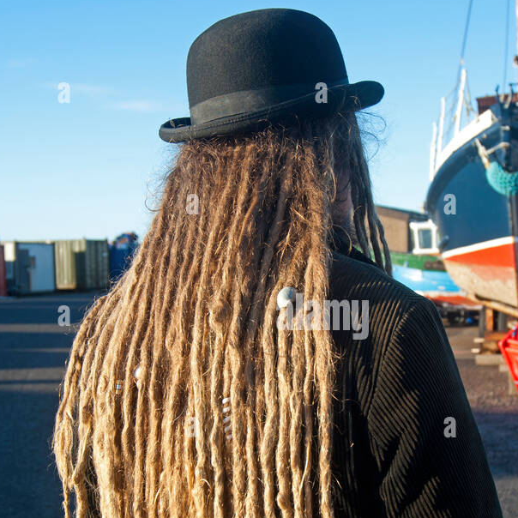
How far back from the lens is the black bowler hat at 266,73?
Roughly 139.1 cm from the viewpoint.
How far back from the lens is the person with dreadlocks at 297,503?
Roughly 124.1 cm from the viewpoint.
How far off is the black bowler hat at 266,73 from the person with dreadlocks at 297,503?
My estimate is 55.5 cm.
